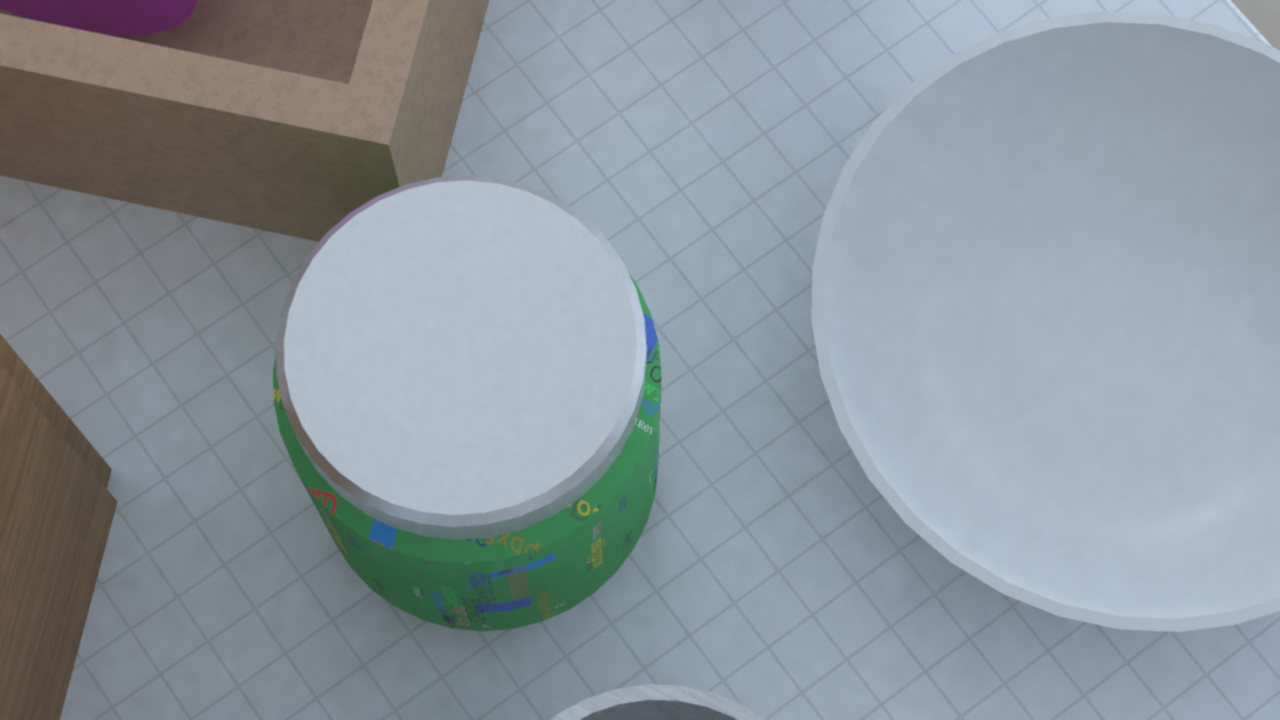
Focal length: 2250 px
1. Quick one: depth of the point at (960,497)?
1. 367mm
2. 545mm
2
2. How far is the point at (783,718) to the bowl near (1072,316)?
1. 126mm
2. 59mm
1
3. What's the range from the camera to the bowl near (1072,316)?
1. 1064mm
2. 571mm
2
